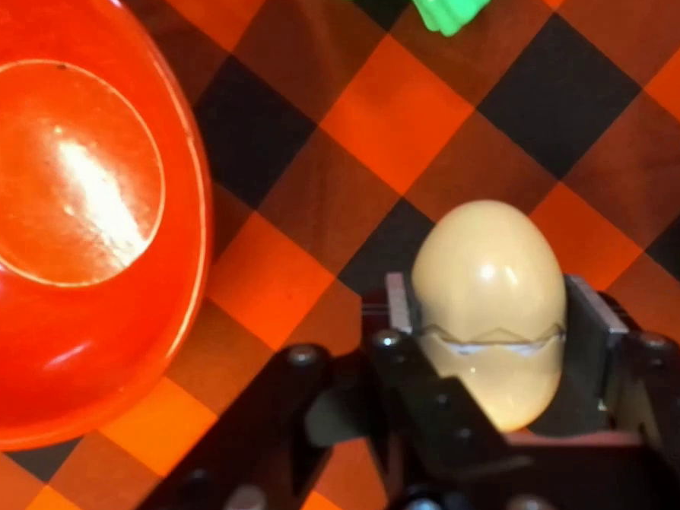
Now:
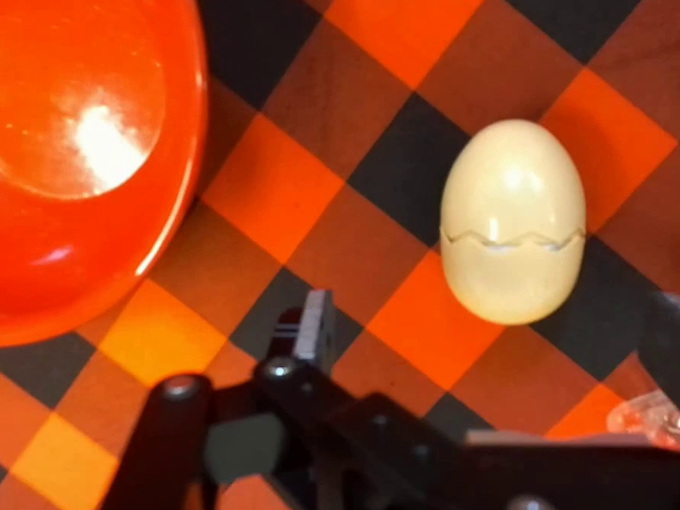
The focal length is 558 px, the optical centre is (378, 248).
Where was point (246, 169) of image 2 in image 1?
[242, 261]
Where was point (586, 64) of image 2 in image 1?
[561, 178]
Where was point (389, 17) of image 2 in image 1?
[379, 129]
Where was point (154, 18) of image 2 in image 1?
[155, 125]
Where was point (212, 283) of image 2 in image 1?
[207, 365]
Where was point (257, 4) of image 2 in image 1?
[254, 113]
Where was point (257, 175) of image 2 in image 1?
[252, 267]
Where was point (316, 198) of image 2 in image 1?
[308, 290]
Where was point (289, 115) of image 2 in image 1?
[283, 214]
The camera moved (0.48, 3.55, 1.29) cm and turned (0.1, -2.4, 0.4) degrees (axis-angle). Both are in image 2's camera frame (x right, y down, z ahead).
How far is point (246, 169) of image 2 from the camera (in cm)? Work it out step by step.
Match in image 1: (242, 261)
Lens distortion: small
Without the rotation = (242, 261) rotated by (-0.1, 2.4, -0.4) degrees = (267, 263)
Disparity in y = 263 - 169 = 94 px
Pixels from centre = 263 - 248 = 15 px
Depth = (focal length * move down - pixels from centre * move ahead) / disparity = (558 * 3.55 - 15 * 1.29) / 94 = (1980.9 - 19.35) / 94 = 1961.55 / 94 = 20.9 cm
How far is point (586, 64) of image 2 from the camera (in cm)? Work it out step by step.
Match in image 1: (561, 178)
Lens distortion: small
Without the rotation = (561, 178) rotated by (-0.1, 2.4, -0.4) degrees = (587, 177)
Disparity in y = 177 - 64 = 113 px
Pixels from centre = 177 - 248 = -71 px
Depth = (focal length * move down - pixels from centre * move ahead) / disparity = (558 * 3.55 - (-71) * 1.29) / 113 = (1980.9 - (-91.59)) / 113 = 2072.49 / 113 = 18.3 cm
